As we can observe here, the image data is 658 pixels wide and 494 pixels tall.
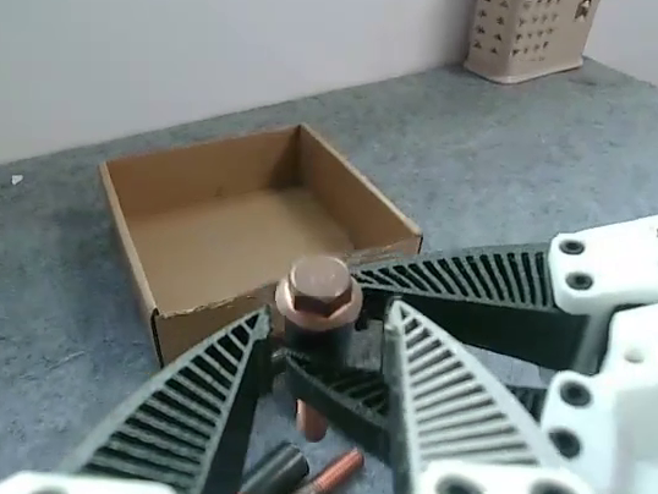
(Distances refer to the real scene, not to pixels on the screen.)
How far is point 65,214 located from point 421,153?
28.3 cm

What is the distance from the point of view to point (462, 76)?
0.605 metres

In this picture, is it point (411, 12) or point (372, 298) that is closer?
point (372, 298)

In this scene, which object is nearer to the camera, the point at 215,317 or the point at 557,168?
the point at 215,317

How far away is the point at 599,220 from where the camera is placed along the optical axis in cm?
40.5

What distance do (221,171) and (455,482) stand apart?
35.6 cm

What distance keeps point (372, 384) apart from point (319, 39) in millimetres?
516

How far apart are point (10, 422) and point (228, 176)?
0.220m

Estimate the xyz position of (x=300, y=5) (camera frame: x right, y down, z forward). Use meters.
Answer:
(-0.029, -0.239, 0.543)

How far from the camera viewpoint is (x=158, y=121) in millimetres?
516

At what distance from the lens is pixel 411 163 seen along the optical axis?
0.455 metres

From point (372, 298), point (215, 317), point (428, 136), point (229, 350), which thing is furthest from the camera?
point (428, 136)

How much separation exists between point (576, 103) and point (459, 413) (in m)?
0.551

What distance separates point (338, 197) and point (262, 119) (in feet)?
0.590

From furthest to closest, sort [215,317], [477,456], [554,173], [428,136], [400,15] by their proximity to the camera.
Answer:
1. [400,15]
2. [428,136]
3. [554,173]
4. [215,317]
5. [477,456]

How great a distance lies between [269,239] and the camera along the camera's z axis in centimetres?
36.8

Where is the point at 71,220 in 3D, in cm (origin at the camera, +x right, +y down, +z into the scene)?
(-18.0, -1.8, 37.9)

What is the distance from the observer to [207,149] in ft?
1.290

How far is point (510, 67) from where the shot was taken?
67.1 cm

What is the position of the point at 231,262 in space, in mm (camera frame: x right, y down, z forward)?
(-62, 10, 348)

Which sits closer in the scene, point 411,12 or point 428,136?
point 428,136

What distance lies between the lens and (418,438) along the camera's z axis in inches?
3.50

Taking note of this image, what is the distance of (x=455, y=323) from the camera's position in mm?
145
